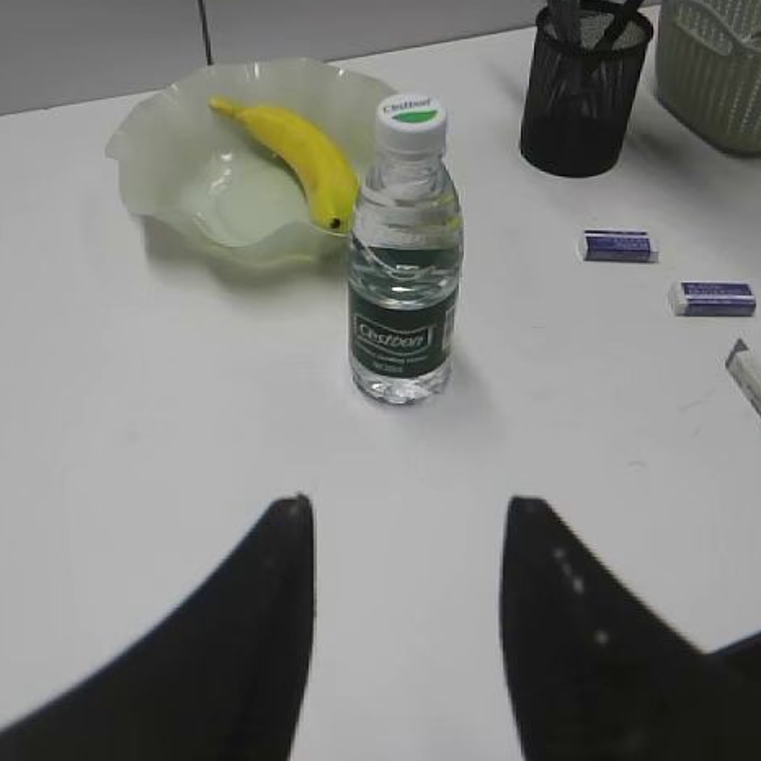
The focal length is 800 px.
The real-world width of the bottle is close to 5.3 cm.
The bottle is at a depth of 37.4 cm.
